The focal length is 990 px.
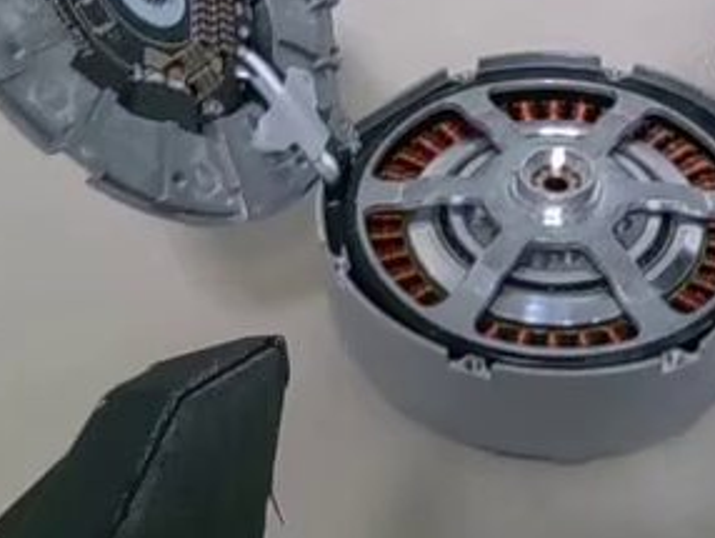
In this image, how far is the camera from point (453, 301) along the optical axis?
168 mm

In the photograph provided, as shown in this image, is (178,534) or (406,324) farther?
(406,324)

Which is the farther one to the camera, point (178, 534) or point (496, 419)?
point (496, 419)

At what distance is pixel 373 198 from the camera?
18.6cm

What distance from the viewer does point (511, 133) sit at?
7.54 inches

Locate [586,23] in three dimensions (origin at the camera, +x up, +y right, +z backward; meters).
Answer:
(0.063, 0.059, -0.248)

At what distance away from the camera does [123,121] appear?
157 mm

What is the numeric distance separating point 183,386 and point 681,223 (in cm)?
11.8

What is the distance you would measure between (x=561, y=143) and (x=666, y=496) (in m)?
0.070

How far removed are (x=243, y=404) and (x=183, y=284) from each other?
11.1 centimetres

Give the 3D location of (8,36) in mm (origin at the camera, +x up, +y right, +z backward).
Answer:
(32, -48, -144)

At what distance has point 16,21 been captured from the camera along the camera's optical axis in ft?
0.479

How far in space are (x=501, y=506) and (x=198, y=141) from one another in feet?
0.258

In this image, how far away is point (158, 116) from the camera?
6.56 inches

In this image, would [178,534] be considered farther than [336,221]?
No

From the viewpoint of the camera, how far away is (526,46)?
245 mm

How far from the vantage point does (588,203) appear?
18.0 cm

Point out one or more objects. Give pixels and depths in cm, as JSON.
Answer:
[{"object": "housing", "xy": [556, 251], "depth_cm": 17.4}]
